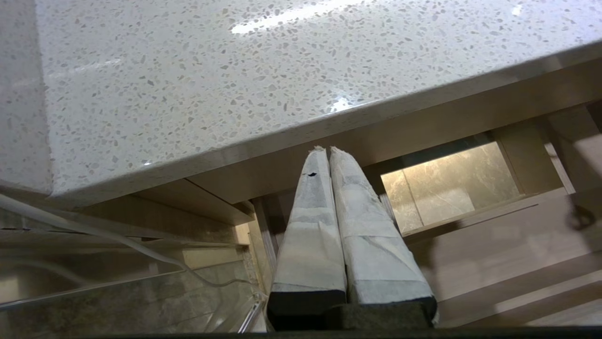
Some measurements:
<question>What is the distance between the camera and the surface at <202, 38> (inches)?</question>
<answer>9.1</answer>
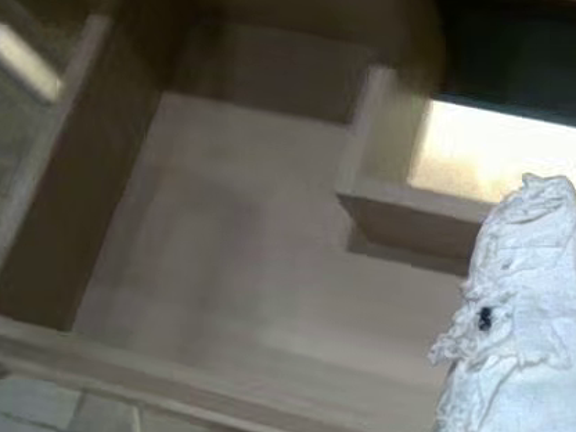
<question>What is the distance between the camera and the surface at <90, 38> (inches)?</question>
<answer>33.2</answer>
